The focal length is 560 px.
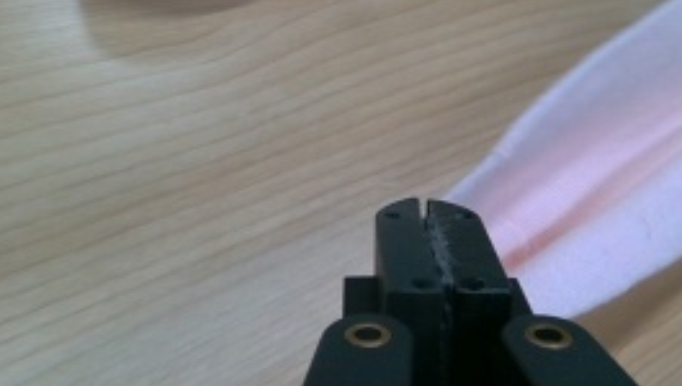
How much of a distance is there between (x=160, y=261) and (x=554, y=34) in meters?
0.166

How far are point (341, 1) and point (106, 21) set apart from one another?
0.075m

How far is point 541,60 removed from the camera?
20.2 centimetres

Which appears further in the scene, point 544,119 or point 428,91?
point 428,91

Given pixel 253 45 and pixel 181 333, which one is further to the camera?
pixel 253 45

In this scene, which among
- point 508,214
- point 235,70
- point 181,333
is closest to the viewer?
point 181,333

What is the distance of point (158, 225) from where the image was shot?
13.6 centimetres

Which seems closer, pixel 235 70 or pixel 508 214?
pixel 508 214

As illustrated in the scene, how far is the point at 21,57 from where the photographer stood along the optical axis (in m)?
0.157

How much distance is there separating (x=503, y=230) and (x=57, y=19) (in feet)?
0.453

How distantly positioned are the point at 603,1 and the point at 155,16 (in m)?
0.176

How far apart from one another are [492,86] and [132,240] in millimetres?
124

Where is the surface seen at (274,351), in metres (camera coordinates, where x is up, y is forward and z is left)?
(-0.035, 0.123, 0.015)

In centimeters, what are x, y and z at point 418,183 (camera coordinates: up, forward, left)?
(0.2, 15.8, -2.2)

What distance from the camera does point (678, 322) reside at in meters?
0.148

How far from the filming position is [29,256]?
0.125m

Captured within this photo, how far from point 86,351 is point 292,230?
0.176 ft

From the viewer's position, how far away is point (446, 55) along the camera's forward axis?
7.59 inches

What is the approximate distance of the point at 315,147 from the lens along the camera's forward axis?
15.8cm

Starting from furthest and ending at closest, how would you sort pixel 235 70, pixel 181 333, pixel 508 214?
pixel 235 70 → pixel 508 214 → pixel 181 333

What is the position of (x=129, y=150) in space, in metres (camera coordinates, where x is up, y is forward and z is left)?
(0.010, 0.146, 0.054)

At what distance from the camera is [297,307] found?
130 millimetres

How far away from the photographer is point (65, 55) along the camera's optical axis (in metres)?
0.160
